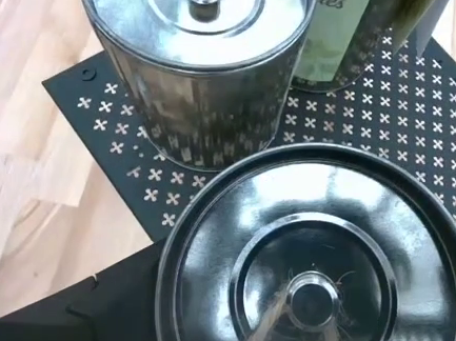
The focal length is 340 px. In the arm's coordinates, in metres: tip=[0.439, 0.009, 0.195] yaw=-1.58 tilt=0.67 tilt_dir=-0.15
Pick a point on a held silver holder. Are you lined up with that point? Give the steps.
Held silver holder: pixel (318, 281)
Where the gripper would land, going straight down: (306, 247)
Error right in the picture ≈ -0.002 m
Error up in the picture ≈ -0.011 m
Picture right, in the arm's axes = (cos(yaw), sin(yaw)) = (cos(-1.58), sin(-1.58)) = (-0.009, -1.000)
Picture up, in the arm's axes = (-sin(yaw), cos(yaw)) = (1.000, -0.009)
Move = error right × picture right + error up × picture up = -0.002 × (-0.009, -1.000) + (-0.011) × (1.000, -0.009) = (-0.011, 0.002) m
Target = tip + move = (0.439, 0.009) + (-0.011, 0.002) = (0.428, 0.011) m
Length of the move = √((-0.011)² + 0.002²) = 0.011 m
Lined up (within 0.02 m)? 0.011 < 0.02, so yes
